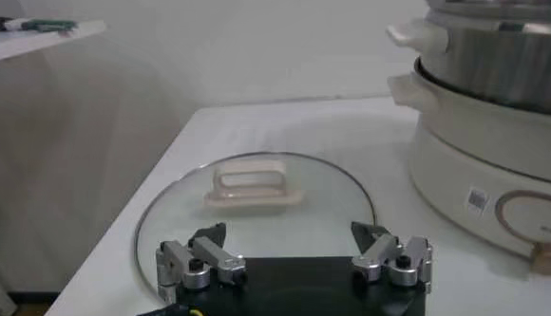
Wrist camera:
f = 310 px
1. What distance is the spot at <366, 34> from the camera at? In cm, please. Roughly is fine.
roughly 63 cm
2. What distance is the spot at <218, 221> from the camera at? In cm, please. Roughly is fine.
roughly 37 cm
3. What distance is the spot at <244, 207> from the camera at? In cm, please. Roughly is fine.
roughly 39 cm
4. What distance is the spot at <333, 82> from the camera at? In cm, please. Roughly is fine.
roughly 68 cm
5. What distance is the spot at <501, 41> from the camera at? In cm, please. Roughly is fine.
roughly 23 cm
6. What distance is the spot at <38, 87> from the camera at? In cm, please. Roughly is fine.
roughly 71 cm
